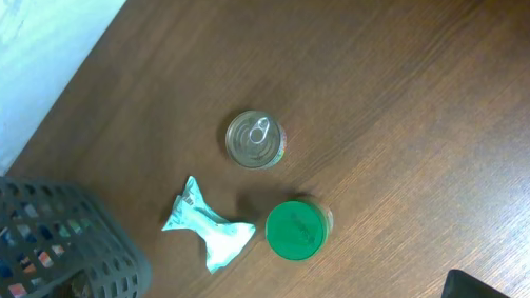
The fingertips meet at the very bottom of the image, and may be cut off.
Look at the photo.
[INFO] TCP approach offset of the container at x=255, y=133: 34.6 cm
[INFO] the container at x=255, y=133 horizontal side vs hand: left
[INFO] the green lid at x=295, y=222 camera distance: 37.2 cm
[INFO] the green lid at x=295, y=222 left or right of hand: right
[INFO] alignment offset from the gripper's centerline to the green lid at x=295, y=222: right 2.6 cm, down 14.3 cm
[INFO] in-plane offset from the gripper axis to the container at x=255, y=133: left 2.1 cm, down 7.8 cm
